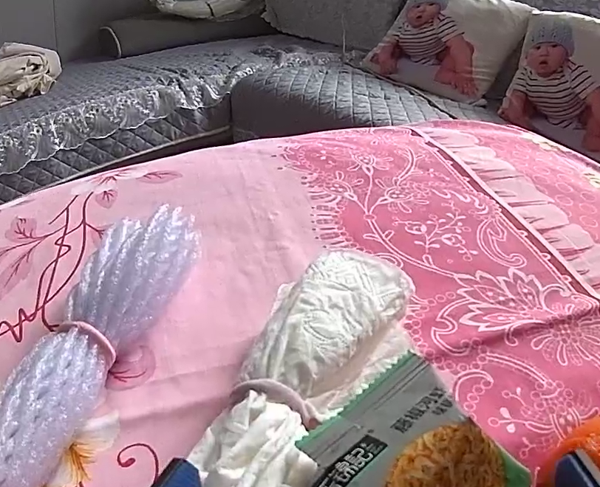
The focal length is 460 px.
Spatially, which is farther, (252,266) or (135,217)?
(135,217)

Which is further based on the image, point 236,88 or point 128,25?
point 128,25

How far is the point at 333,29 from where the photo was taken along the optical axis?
1.651 m

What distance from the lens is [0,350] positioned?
196 mm

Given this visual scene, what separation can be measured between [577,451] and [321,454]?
7.0cm

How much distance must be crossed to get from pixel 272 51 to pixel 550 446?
1.550 meters

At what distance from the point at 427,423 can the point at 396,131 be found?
13.06 inches

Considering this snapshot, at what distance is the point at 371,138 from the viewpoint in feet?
1.257

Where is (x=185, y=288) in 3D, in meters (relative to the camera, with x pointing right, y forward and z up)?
(-0.059, 0.229, -0.022)

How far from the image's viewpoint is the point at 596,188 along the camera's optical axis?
33.6cm

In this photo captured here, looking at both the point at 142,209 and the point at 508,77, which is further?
the point at 508,77

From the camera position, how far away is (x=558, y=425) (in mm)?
159

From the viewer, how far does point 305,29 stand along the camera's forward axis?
5.815 feet

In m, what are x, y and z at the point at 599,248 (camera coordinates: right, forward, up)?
(0.202, 0.263, 0.005)

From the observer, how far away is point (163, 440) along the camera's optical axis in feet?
0.521

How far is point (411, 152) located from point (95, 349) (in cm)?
27.9

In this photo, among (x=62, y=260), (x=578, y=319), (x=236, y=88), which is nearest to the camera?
(x=578, y=319)

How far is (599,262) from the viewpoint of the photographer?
25.2cm

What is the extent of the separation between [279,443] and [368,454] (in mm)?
28

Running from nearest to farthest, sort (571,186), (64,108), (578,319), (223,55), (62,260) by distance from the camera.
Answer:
(578,319)
(62,260)
(571,186)
(64,108)
(223,55)

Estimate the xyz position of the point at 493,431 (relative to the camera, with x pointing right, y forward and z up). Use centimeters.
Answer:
(7.7, 15.9, -7.4)

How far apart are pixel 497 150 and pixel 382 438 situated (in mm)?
333

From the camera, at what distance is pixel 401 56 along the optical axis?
117.8 centimetres
